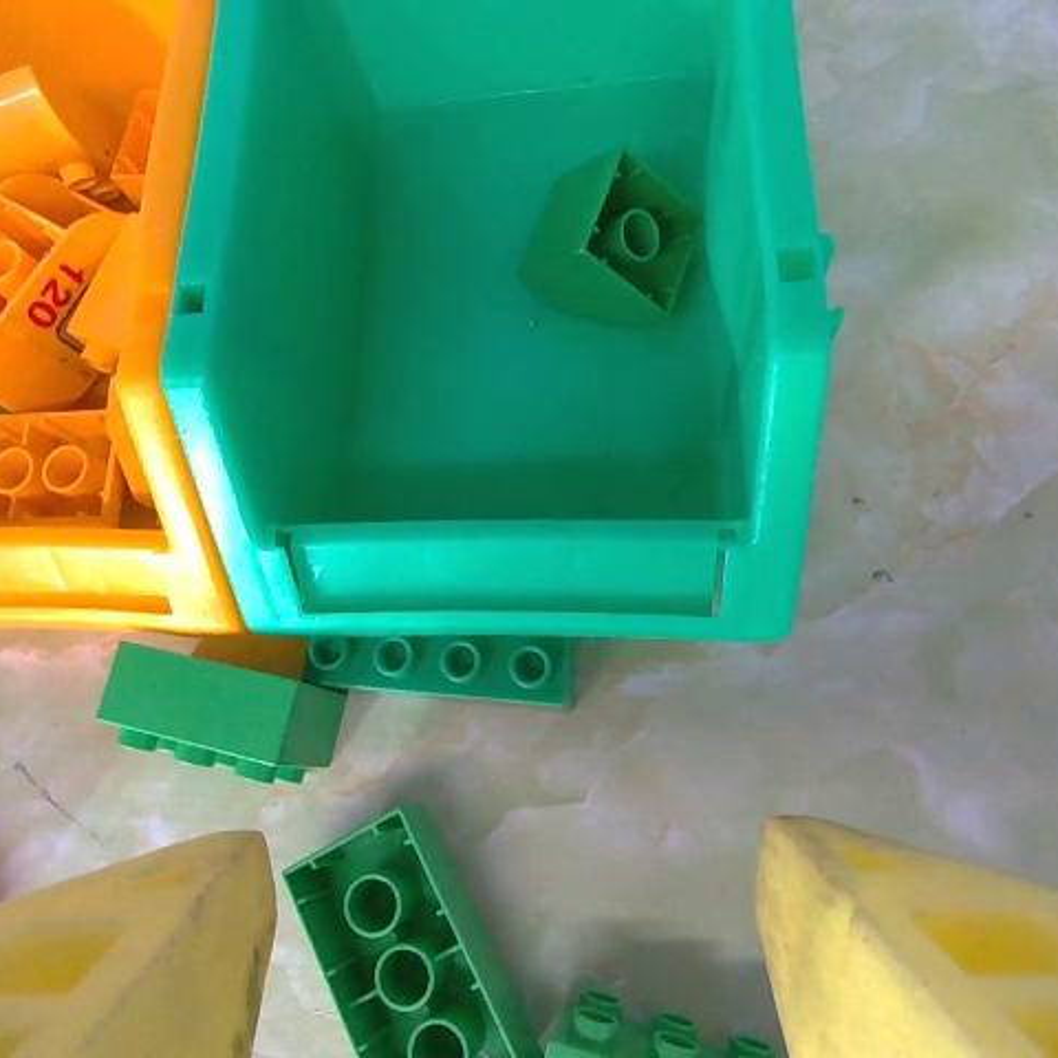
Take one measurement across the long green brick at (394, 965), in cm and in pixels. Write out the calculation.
Actual size ≈ 3.4 cm
Edge pixels: (334, 993), (482, 926)
Size in the image = √((482 − 334)² + (993 − 926)²) = 162 px
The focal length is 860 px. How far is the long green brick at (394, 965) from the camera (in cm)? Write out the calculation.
Distance = focal length × actual size ÷ size in the image = 860 × 3.4 ÷ 162 = 18.0 cm
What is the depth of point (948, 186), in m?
0.228
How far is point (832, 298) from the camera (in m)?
0.226
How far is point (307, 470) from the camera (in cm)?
20.7
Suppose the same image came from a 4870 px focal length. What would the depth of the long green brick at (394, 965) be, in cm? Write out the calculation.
Distance = focal length × actual size ÷ size in the image = 4870 × 3.4 ÷ 162 = 102.2 cm
